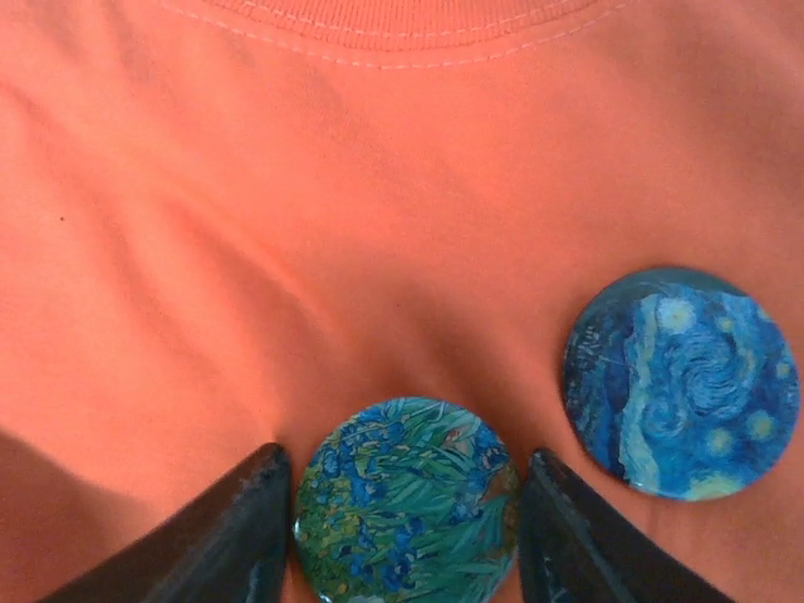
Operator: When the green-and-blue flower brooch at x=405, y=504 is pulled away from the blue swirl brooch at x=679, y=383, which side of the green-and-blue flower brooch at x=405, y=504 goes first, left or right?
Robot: Left
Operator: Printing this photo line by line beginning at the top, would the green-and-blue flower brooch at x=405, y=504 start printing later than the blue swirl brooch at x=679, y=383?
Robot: Yes
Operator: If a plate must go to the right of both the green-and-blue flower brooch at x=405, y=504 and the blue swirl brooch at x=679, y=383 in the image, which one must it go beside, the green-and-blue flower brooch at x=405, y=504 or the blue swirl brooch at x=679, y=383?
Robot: The blue swirl brooch
